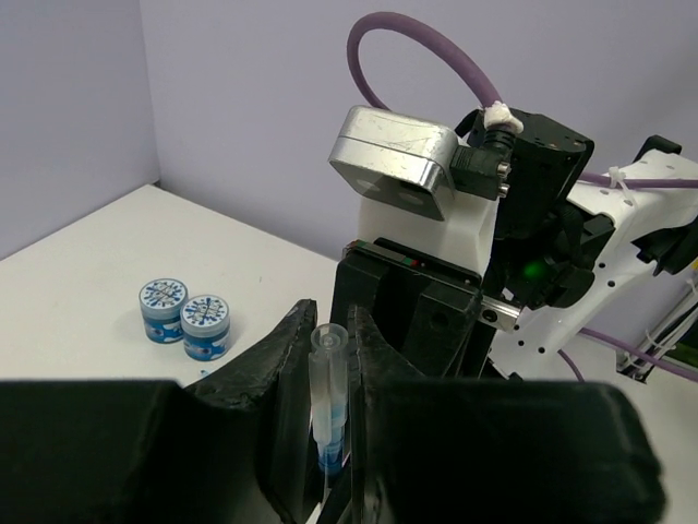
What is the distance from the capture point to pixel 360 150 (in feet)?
0.493

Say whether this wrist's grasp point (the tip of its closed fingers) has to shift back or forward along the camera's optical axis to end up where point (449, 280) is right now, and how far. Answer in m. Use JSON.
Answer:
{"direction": "forward", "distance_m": 0.022}

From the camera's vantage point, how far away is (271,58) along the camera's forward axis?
0.700m

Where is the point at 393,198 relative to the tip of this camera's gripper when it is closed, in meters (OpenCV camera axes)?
(0.024, -0.043, 0.020)

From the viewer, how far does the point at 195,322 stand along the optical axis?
560 mm

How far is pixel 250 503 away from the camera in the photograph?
0.213 feet

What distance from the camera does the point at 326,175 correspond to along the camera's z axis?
2.550 ft

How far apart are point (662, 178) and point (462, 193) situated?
30.1 cm

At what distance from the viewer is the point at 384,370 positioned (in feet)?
0.285

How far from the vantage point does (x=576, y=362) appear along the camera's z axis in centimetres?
71.0

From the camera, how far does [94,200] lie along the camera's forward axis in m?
0.809

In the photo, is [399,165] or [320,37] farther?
[320,37]

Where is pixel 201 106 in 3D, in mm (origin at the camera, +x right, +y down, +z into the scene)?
(-279, -301, 805)

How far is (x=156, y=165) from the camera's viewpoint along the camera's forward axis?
92.7 centimetres

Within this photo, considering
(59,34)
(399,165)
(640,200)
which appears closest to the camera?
(399,165)

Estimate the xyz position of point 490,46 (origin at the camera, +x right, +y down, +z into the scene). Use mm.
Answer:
(188, -292, 566)

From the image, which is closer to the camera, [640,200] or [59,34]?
[640,200]

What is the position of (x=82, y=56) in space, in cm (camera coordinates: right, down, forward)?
(-42.6, -33.5, 67.7)

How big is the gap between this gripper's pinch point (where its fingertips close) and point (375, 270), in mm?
36

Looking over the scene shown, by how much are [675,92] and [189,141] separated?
0.799 m

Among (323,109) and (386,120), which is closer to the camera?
(386,120)

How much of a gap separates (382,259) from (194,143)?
31.14 inches

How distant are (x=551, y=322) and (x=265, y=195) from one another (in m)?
0.589

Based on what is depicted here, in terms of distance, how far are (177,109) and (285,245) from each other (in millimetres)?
339

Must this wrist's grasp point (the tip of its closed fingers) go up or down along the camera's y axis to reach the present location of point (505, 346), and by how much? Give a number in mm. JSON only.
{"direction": "down", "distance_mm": 74}

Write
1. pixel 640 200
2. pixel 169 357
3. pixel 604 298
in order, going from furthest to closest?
pixel 169 357 → pixel 604 298 → pixel 640 200

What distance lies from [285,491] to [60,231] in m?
0.846
